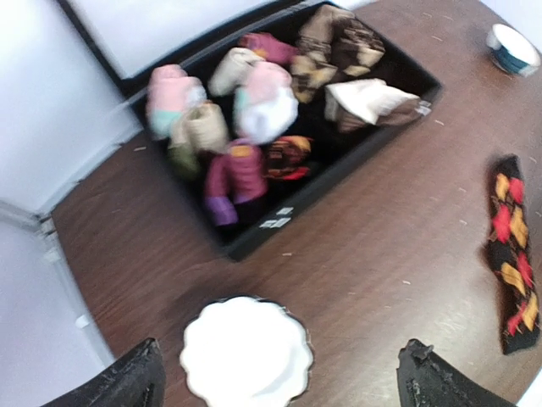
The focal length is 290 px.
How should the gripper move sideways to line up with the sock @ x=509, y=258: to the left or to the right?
right
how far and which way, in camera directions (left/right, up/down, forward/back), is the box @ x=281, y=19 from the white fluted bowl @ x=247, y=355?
3.8 cm to the right, 44.3 cm up and 8.2 cm forward
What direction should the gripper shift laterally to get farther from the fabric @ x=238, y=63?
right
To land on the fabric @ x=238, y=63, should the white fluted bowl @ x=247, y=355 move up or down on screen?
up
